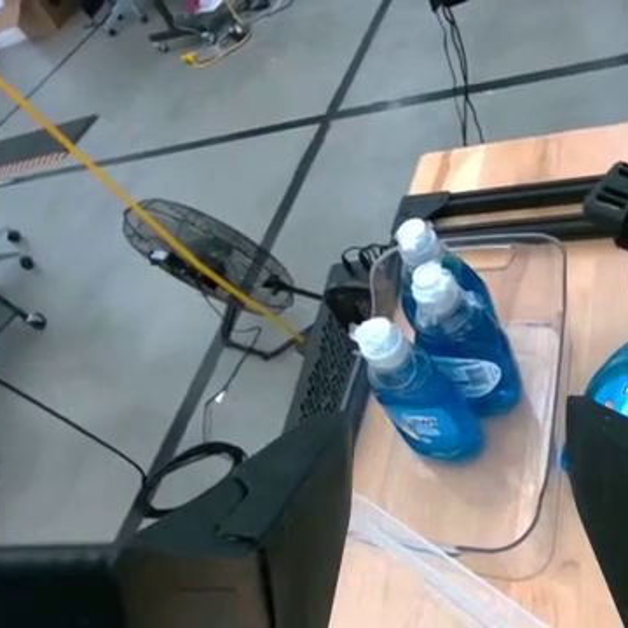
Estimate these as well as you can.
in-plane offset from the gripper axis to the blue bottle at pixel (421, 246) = right 0.2 inches, then down 1.3 inches
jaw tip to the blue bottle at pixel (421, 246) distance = 12.1 inches
